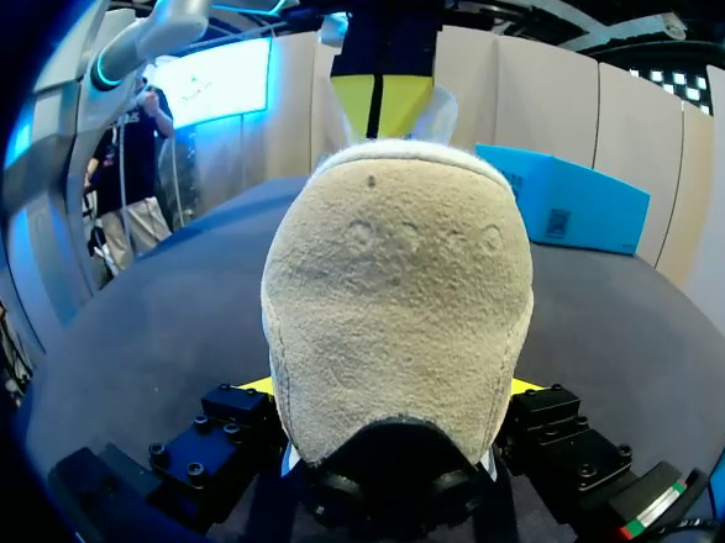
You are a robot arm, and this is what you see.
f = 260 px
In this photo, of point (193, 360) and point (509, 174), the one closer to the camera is point (193, 360).
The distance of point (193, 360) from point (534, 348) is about 0.25 m.
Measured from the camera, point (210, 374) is 0.14 m away.
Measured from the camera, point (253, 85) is 1.49 m away.
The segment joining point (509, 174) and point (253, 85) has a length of 2.00 m.
